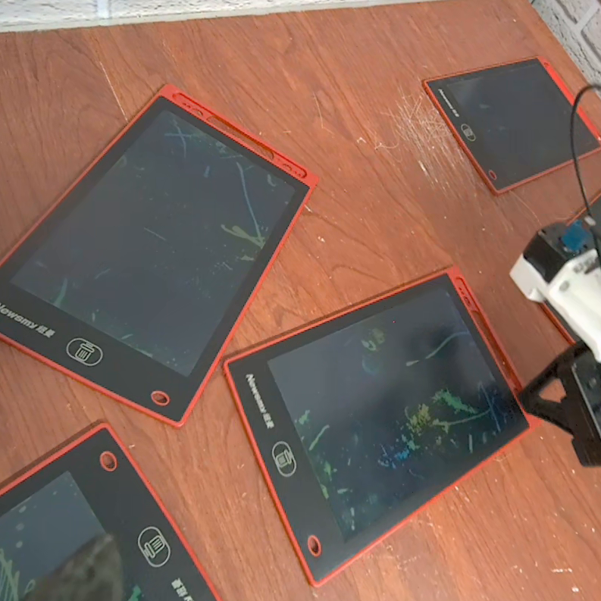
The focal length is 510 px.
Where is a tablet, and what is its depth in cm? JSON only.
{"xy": [121, 289], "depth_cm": 33.8}
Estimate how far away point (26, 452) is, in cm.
28.4
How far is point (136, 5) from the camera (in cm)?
45.4
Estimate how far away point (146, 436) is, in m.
0.310
